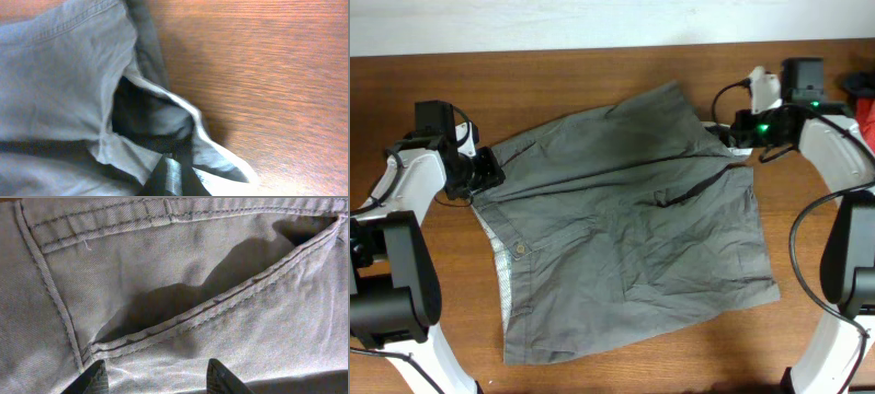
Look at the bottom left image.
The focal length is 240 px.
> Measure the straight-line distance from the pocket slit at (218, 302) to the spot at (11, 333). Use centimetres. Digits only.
8.4
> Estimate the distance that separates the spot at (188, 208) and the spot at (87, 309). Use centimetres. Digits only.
6.1
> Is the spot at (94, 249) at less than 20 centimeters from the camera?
Yes
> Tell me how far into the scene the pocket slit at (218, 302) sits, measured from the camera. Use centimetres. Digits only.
10.7
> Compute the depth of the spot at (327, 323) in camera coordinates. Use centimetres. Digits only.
12.9
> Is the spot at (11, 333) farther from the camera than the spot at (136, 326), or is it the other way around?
spot at (136, 326)
